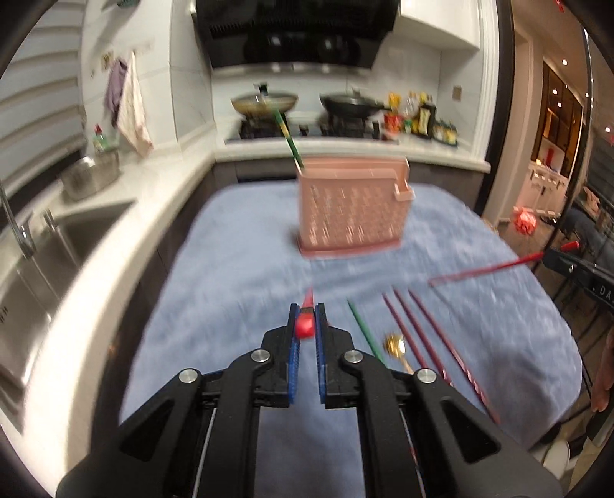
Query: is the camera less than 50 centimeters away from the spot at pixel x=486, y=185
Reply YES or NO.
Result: NO.
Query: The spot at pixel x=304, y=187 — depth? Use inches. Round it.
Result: 12
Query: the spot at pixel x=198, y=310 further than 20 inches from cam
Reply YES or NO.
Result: NO.
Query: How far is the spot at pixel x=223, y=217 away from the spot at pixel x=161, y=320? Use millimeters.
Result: 277
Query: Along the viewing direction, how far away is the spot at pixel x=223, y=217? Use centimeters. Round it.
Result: 49
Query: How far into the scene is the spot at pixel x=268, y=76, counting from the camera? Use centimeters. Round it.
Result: 106
